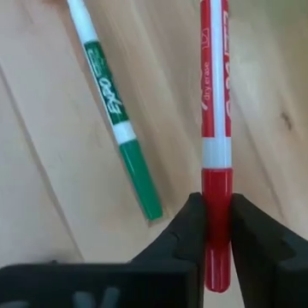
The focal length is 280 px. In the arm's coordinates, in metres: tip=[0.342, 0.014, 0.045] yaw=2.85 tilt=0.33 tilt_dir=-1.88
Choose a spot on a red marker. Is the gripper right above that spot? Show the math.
Red marker: at (214, 112)
Spot straight below the gripper: (206, 182)
Offset right in the image ≈ -0.003 m
Offset up in the image ≈ 0.034 m
Image right, in the arm's axes = (cos(yaw), sin(yaw)) = (cos(2.85), sin(2.85)) = (-0.958, 0.287)
Image up, in the arm's axes = (-sin(yaw), cos(yaw)) = (-0.287, -0.958)
Move = offset right * image right + offset up * image up = -0.003 * (-0.958, 0.287) + 0.034 * (-0.287, -0.958) = (-0.007, -0.033) m
New position = tip + move = (0.342, 0.014) + (-0.007, -0.033) = (0.335, -0.019) m
Distance to move = sqrt((-0.007)^2 + (-0.033)^2) = 0.034 m
Lined up (within 0.02 m)? 0.034 >= 0.02, so no
